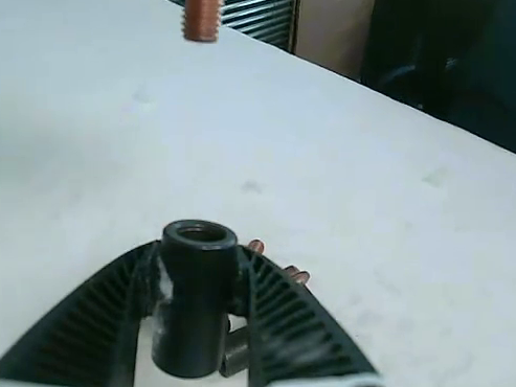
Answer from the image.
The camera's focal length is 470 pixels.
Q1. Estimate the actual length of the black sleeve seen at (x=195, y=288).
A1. 43 mm

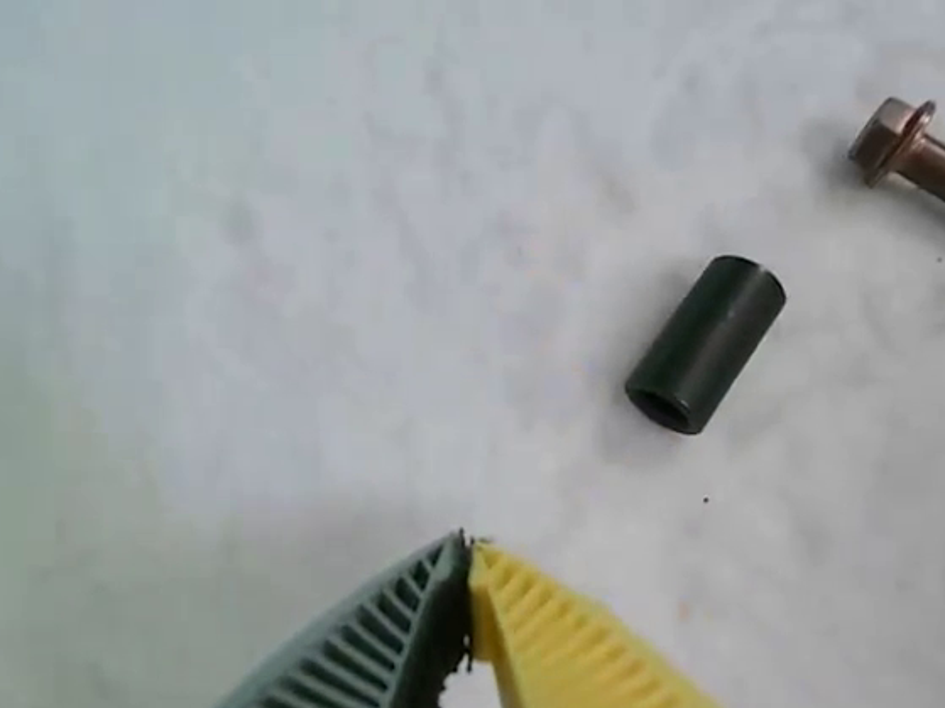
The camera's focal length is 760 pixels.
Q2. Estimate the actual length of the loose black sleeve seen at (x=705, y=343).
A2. 39 mm

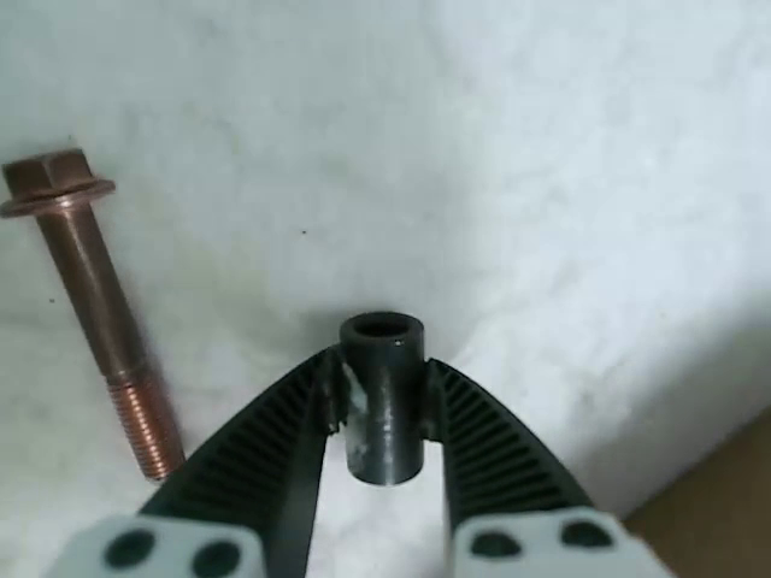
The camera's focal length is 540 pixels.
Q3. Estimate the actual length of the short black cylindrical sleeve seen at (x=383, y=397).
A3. 41 mm

